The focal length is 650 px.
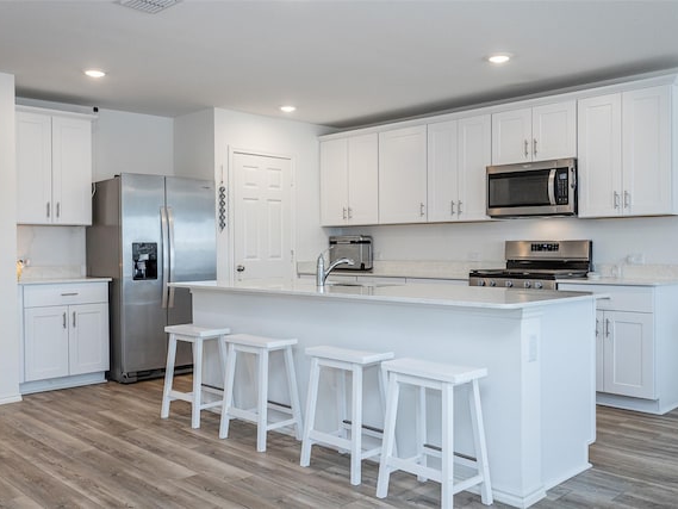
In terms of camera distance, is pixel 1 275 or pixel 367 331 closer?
pixel 367 331

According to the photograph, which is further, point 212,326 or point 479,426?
point 212,326

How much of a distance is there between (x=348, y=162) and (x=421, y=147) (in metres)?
0.91

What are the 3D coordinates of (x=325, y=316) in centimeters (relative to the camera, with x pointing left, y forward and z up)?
(7, 366, -35)

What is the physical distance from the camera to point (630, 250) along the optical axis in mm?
4876

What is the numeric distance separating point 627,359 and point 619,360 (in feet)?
0.19

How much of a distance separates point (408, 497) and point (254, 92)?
3.65 m

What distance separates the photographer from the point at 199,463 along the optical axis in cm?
337

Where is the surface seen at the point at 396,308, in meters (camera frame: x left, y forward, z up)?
(-0.29, 3.28, -0.27)

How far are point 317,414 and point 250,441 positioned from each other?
415mm

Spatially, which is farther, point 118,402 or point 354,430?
point 118,402

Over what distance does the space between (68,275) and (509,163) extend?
391 cm

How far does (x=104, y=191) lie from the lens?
5.56 m

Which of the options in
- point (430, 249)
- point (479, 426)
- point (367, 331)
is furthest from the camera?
point (430, 249)

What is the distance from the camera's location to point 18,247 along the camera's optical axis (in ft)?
18.0

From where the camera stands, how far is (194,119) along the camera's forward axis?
6.23 metres

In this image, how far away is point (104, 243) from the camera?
5.58 meters

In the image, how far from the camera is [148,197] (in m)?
5.50

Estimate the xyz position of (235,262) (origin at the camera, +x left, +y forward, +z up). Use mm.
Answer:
(975, 6123, -78)

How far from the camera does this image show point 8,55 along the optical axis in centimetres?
434

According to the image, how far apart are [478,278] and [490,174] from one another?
89 centimetres

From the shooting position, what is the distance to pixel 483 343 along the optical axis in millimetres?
2905

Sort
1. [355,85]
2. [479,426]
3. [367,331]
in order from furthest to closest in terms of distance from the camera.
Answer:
1. [355,85]
2. [367,331]
3. [479,426]
